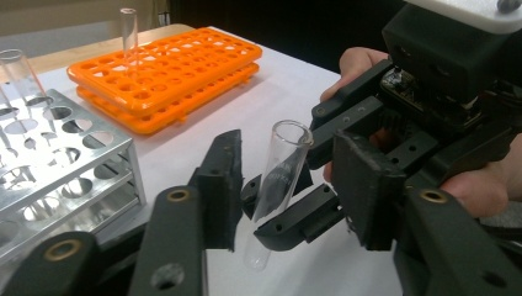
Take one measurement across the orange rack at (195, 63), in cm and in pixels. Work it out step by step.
True span: about 23.8 cm
Opposite edges: (93, 104), (260, 56)
Apparent span = sqrt((260 - 93)^2 + (104 - 56)^2) = 174 px
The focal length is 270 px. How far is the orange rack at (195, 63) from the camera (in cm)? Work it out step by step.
Depth = focal length * true span / apparent span = 270 * 23.8 / 174 = 36.9 cm
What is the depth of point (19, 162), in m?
0.160
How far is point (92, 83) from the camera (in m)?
0.284
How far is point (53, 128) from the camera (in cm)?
18.6
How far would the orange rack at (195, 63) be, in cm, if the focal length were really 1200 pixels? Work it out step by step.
Depth = focal length * true span / apparent span = 1200 * 23.8 / 174 = 164.1 cm
